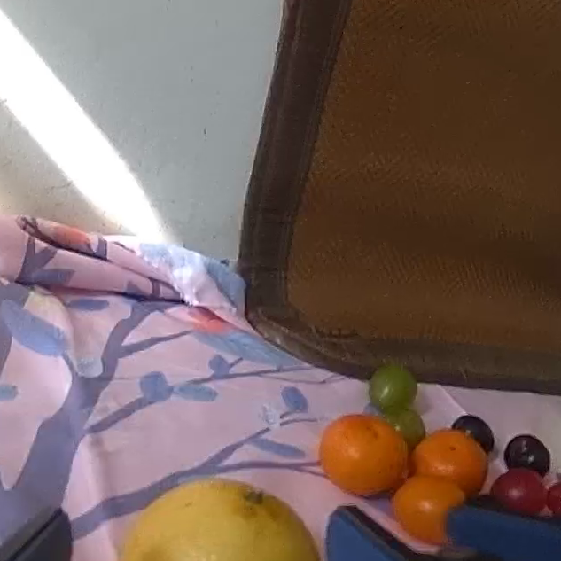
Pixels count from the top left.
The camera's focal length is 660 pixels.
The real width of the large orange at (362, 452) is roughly 4.2 centimeters.
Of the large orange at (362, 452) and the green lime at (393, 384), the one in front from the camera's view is the large orange.
